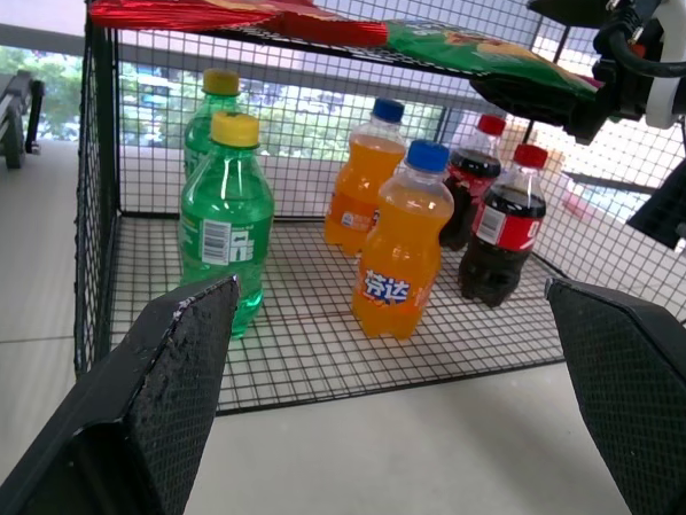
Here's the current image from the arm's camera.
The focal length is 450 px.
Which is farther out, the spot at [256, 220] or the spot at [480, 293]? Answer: spot at [480, 293]
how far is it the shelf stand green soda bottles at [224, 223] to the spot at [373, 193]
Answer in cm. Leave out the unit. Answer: 18.8
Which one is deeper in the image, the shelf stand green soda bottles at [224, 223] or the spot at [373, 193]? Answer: spot at [373, 193]
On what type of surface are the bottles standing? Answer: A black wire mesh shelf.
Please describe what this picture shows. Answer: The picture shows bottles of green, orange and dark soft drinks standing on a black wire mesh shelf, with snack packets on the level above and two dark gripper fingers in the foreground.
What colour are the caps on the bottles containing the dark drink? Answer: The caps on those bottles are red.
